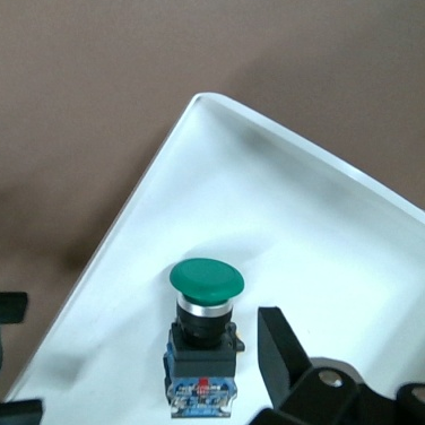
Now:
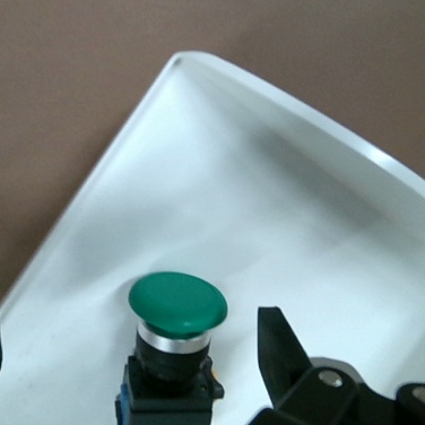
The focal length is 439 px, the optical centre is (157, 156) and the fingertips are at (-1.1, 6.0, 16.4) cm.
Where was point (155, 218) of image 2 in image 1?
[187, 218]
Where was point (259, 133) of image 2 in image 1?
[265, 149]
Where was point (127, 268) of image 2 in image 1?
[167, 256]
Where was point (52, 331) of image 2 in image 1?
[113, 305]
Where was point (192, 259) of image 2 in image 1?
[218, 248]
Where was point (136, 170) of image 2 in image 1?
[171, 181]
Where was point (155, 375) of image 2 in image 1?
[192, 334]
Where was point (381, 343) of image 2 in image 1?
[377, 311]
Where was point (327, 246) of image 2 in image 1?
[326, 235]
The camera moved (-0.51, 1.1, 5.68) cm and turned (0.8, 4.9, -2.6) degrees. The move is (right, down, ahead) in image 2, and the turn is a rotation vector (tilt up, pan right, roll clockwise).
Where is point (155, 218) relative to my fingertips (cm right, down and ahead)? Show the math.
Match in image 1: (187, 218)
Lens distortion: small
Without the rotation = (187, 218) rotated by (-0.8, -4.9, 2.6) degrees = (146, 225)
Parallax in x = 146 − 155 = -9 px, too small to triangulate
Depth by eye ≈ 18.1 cm
Right of the camera = (x − centre x) × depth ÷ focal length = (155 − 157) × 18.1 ÷ 439 = -0.1 cm
Down from the camera = (y − centre y) × depth ÷ focal length = (218 − 156) × 18.1 ÷ 439 = 2.6 cm
Offset = (right, down, depth) − fingertips = (-0.1, 2.6, 18.1) − (-1.1, 6.0, 16.4) = (1.0, -3.4, 1.7) cm
Would the fingertips close on that exact spot? no
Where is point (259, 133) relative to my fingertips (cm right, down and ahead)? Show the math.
Match in image 1: (265, 149)
Lens distortion: small
Without the rotation = (265, 149) rotated by (-0.8, -4.9, 2.6) degrees = (226, 159)
Parallax in x = 226 − 259 = -33 px
Pixels from centre = 226 − 157 = 69 px
Depth = (focal length × move right − pixels from centre × move ahead) ÷ parallax = (439 × (-0.51) − 69 × 5.68) ÷ (-33) = (-223.89 − 391.92) ÷ (-33) = -615.81 ÷ (-33) = 18.7 cm
Right of the camera = (x − centre x) × depth ÷ focal length = (259 − 157) × 18.7 ÷ 439 = 4.3 cm
Down from the camera = (y − centre y) × depth ÷ focal length = (133 − 156) × 18.7 ÷ 439 = -1.0 cm
Offset = (right, down, depth) − fingertips = (4.3, -1.0, 18.7) − (-1.1, 6.0, 16.4) = (5.4, -7.0, 2.3) cm
Would the fingertips close on that exact spot? no
